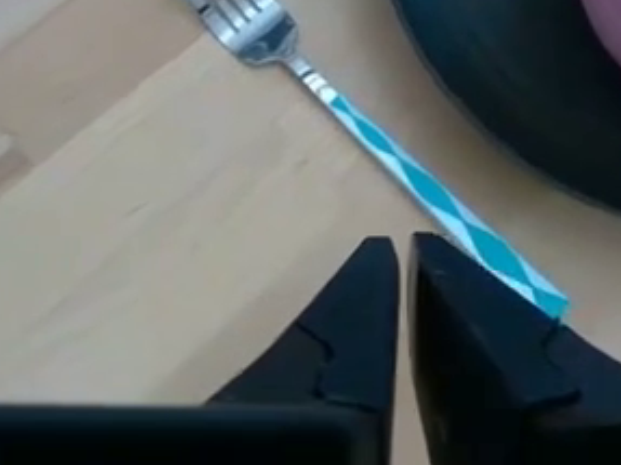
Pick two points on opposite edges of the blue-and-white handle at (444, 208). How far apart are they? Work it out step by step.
Physical size ≈ 14.1 cm
Edges: (293, 72), (561, 314)
Size in the image = √((561 − 293)² + (314 − 72)²) = 361 px
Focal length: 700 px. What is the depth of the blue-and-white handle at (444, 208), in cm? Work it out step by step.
Depth = focal length × physical size ÷ size in the image = 700 × 14.1 ÷ 361 = 27.3 cm
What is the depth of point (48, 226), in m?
0.27
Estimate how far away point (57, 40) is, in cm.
28.5
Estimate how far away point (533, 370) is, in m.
0.06
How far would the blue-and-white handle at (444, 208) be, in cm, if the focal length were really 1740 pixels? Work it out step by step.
Depth = focal length × physical size ÷ size in the image = 1740 × 14.1 ÷ 361 = 68.0 cm
